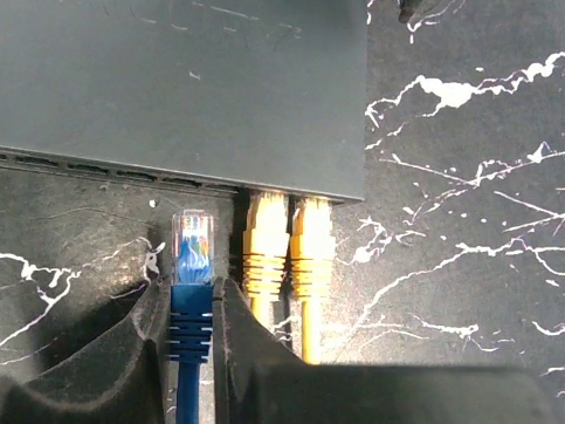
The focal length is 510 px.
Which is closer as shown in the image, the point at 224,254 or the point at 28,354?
the point at 28,354

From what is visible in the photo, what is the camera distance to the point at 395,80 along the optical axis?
218 millimetres

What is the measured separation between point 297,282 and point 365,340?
0.042m

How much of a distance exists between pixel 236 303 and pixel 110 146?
0.193ft

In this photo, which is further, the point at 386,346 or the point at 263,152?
the point at 386,346

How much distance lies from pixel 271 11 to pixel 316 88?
2.9 centimetres

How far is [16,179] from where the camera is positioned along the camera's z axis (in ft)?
0.490

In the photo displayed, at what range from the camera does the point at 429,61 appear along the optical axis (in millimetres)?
227

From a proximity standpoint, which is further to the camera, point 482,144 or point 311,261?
point 482,144

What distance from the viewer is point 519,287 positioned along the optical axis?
0.228 meters

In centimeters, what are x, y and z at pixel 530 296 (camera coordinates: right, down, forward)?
(10.5, 3.7, 23.0)

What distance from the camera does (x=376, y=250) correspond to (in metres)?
0.201

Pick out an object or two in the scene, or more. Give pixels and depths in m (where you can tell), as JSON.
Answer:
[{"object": "clear-tipped blue plug", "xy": [194, 237]}, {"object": "flat matte-black rectangular switch", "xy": [85, 61], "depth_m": 0.139}]

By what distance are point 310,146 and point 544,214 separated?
133 millimetres

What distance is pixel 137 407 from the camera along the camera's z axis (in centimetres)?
7.1

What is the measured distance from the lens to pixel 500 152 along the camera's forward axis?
23.6 cm

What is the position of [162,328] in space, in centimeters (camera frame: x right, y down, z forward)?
(-2.5, 2.4, 10.3)

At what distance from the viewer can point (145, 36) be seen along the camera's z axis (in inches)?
5.83
